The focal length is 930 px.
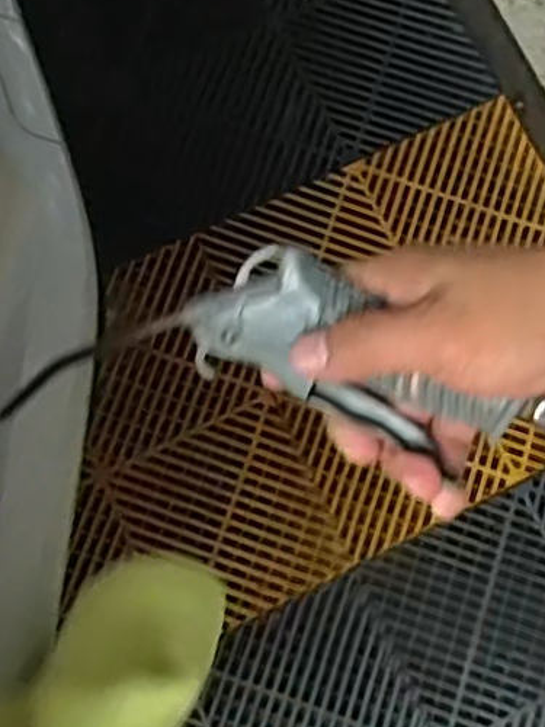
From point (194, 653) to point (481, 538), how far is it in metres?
0.609

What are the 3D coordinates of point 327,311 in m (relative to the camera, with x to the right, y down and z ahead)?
(0.021, -0.020, 0.352)

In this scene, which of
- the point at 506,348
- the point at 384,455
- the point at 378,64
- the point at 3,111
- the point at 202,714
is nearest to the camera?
the point at 506,348

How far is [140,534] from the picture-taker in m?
0.976

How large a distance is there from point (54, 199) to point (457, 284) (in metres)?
0.280

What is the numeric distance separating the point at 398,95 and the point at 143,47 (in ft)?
0.965

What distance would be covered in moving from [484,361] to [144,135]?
747 millimetres

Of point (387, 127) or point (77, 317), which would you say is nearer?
point (77, 317)

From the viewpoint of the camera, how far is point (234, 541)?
98.8 cm

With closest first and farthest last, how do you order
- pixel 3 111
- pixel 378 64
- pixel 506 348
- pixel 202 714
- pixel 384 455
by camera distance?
pixel 506 348, pixel 384 455, pixel 3 111, pixel 202 714, pixel 378 64

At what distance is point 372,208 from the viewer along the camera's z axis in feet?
3.399

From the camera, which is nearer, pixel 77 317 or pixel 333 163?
pixel 77 317

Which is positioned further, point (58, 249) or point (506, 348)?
point (58, 249)

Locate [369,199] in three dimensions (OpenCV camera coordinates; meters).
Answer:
(0.110, -0.185, 1.035)

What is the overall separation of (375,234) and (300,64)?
0.212 meters

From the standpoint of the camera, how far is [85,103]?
3.210 feet

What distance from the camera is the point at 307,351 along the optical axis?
1.117 feet

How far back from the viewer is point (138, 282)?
996 mm

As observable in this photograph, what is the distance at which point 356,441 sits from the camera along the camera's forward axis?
0.367 m

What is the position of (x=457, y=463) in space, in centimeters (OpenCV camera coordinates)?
(7.4, 3.9, 37.5)

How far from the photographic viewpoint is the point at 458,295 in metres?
0.322

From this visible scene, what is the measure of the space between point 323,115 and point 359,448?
28.60 inches

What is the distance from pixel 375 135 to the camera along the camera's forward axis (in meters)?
1.033
